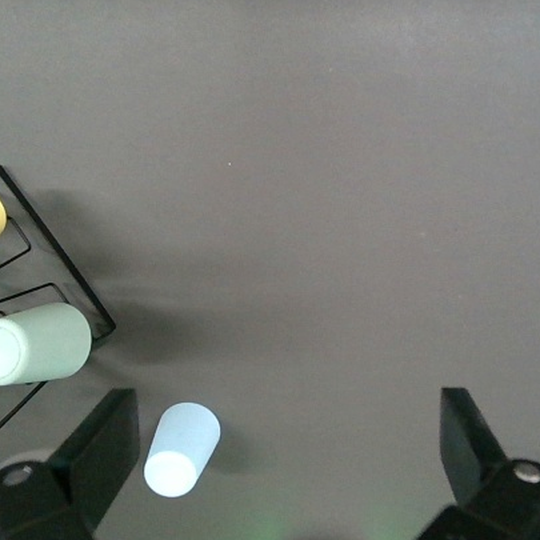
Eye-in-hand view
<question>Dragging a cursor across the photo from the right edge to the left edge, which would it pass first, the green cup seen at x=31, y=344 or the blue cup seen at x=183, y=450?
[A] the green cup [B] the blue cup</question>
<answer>B</answer>
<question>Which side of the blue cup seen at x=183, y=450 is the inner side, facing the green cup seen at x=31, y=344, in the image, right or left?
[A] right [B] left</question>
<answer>B</answer>
